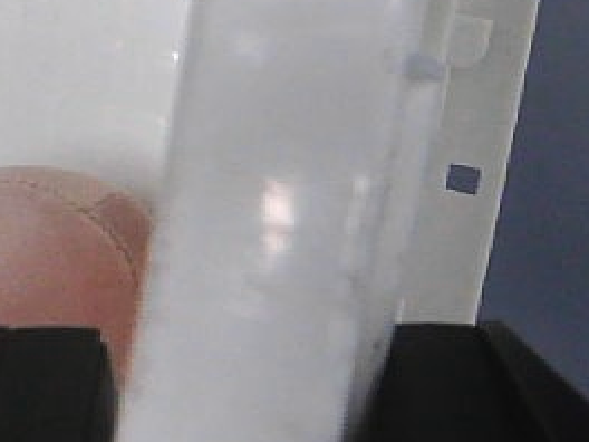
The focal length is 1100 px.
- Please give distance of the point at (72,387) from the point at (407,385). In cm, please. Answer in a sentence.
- Measured point to point, the point at (72,387) and the point at (407,385) are 2.9 cm apart.
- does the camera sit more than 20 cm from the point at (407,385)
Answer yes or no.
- No.
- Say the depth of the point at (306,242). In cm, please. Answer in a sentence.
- The estimated depth of the point at (306,242) from the camera is 7.8 cm.
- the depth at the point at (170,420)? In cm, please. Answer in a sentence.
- The depth of the point at (170,420) is 7.9 cm.
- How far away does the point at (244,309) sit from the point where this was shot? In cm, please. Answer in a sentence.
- The camera is separated from the point at (244,309) by 7.9 cm.
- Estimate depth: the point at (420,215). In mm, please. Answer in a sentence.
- The point at (420,215) is at a depth of 216 mm.
